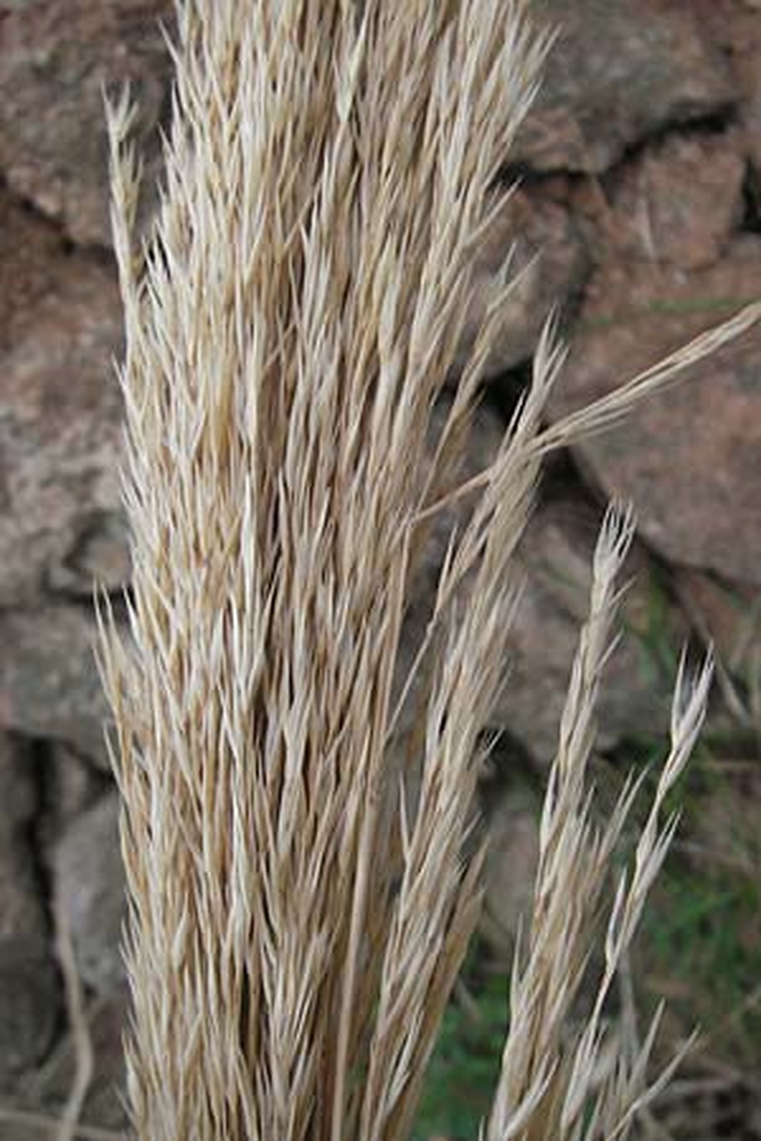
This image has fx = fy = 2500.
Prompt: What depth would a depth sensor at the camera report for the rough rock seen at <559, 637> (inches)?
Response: 39.6in

